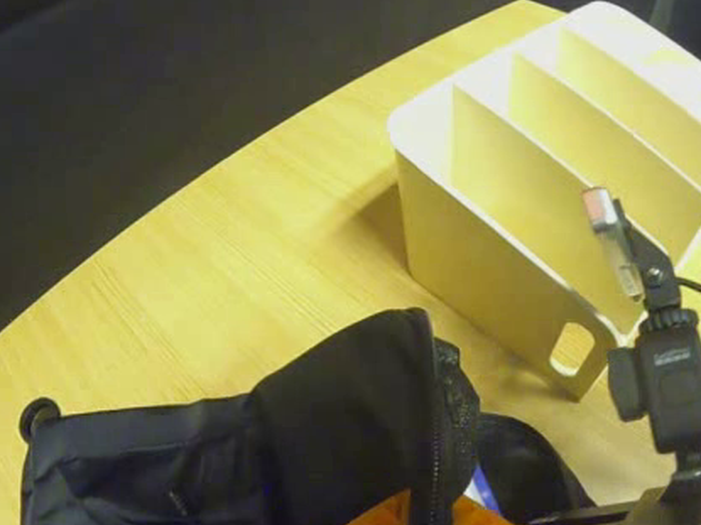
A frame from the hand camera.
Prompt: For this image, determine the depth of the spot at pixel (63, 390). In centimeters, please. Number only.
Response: 47.4

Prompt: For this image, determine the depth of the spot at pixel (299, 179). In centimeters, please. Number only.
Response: 60.2

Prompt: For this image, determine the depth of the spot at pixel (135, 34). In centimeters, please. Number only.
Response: 40.4

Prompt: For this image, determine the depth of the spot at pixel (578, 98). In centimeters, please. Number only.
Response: 42.1

